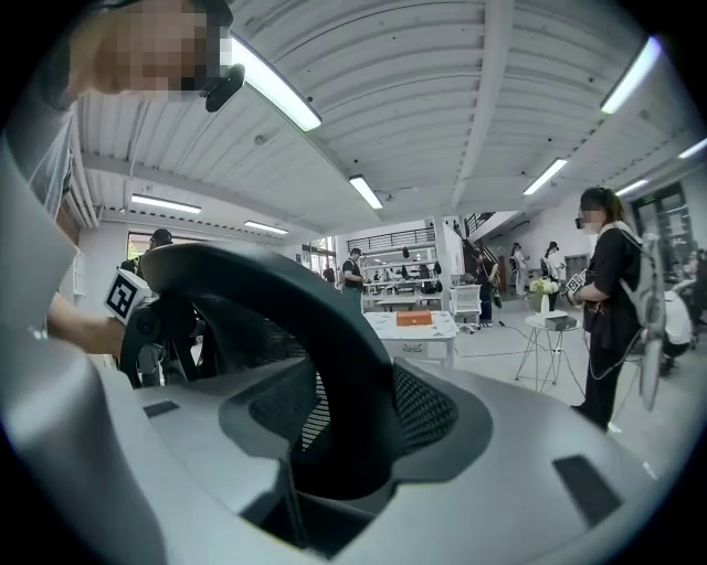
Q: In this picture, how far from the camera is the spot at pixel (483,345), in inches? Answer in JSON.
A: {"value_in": 81}
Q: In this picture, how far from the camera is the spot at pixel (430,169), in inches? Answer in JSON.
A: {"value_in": 94}
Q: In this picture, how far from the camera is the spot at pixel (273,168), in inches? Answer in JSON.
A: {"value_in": 83}
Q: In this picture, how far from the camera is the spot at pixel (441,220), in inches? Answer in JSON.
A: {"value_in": 152}
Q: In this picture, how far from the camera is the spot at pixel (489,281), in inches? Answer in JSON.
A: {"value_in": 107}
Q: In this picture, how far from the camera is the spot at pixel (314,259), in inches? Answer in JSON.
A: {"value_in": 221}
